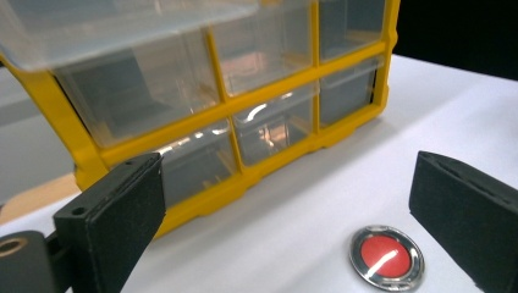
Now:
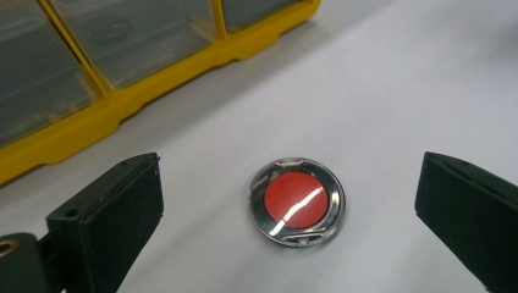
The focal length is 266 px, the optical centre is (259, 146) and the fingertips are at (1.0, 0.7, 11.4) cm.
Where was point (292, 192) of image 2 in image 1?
[382, 250]
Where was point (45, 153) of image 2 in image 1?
[200, 209]
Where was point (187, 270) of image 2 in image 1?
out of view
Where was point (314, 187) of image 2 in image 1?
[398, 248]
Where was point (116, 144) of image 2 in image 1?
[243, 206]
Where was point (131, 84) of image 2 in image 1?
[255, 164]
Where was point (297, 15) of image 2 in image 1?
[369, 114]
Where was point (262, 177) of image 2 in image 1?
[358, 237]
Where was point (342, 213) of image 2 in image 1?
[422, 270]
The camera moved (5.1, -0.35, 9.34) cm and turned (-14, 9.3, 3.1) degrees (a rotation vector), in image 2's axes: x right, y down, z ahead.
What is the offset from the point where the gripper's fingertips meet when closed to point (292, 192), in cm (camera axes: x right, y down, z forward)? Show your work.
Match in image 1: (382, 250)
Lens distortion: small
Without the rotation = (382, 250) rotated by (14, -9.3, -3.1) degrees = (331, 172)
Parallax in x = 331 − 292 = 39 px
Pixels from centre = 331 − 259 = 72 px
Depth = (focal length × move right − pixels from centre × move ahead) ÷ parallax = (266 × 5.1 − 72 × 9.34) ÷ 39 = (1356.6 − 672.48) ÷ 39 = 684.12 ÷ 39 = 17.5 cm
Right of the camera = (x − centre x) × depth ÷ focal length = (292 − 259) × 17.5 ÷ 266 = 2.2 cm
Down from the camera = (y − centre y) × depth ÷ focal length = (192 − 146) × 17.5 ÷ 266 = 3.0 cm
From the fingertips = (right, down, depth) − fingertips = (2.2, 3.0, 17.5) − (1.0, 0.7, 11.4) = (1.2, 2.3, 6.1) cm
Between the fingers? no
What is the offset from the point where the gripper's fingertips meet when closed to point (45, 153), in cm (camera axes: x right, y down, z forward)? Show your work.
Match in image 1: (200, 209)
Lens distortion: small
Without the rotation = (200, 209) rotated by (14, -9.3, -3.1) degrees = (157, 149)
Parallax in x = 157 − 45 = 112 px
Pixels from centre = 157 − 259 = -102 px
Depth = (focal length × move right − pixels from centre × move ahead) ÷ parallax = (266 × 5.1 − (-102) × 9.34) ÷ 112 = (1356.6 − (-952.68)) ÷ 112 = 2309.28 ÷ 112 = 20.6 cm
Right of the camera ≈ -16.8 cm
Down from the camera ≈ 0.5 cm
From the fingertips = (right, down, depth) − fingertips = (-16.8, 0.5, 20.6) − (1.0, 0.7, 11.4) = (-17.8, -0.2, 9.2) cm
Between the fingers? no
